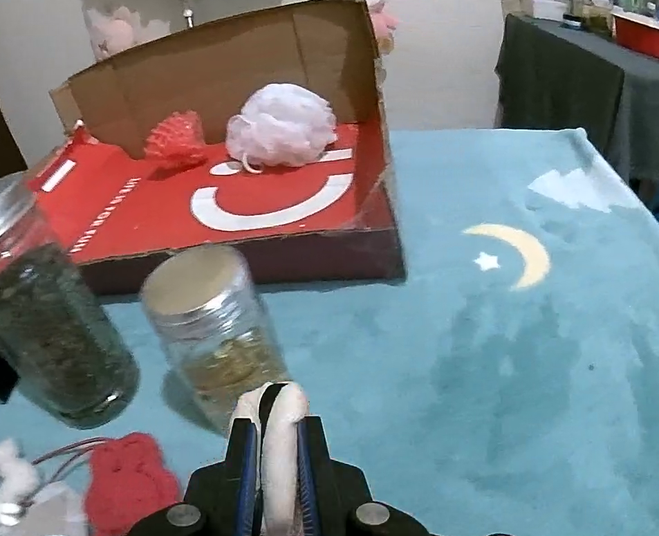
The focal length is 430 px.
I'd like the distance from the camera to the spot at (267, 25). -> The camera is 0.373 m from the spot at (267, 25).
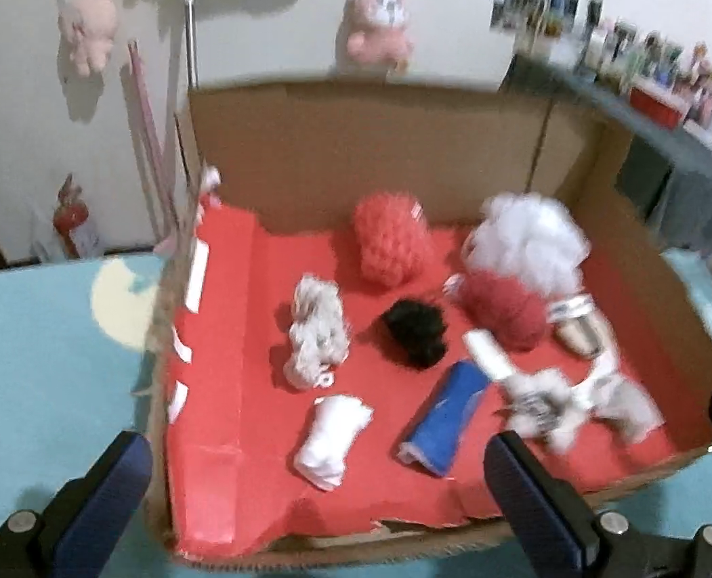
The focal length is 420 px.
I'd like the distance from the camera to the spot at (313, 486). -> The camera is 0.201 m from the spot at (313, 486).
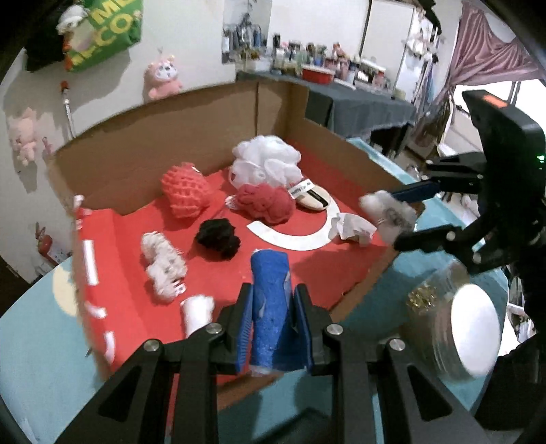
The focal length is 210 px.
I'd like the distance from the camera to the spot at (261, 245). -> The camera is 0.229 m from the spot at (261, 245).
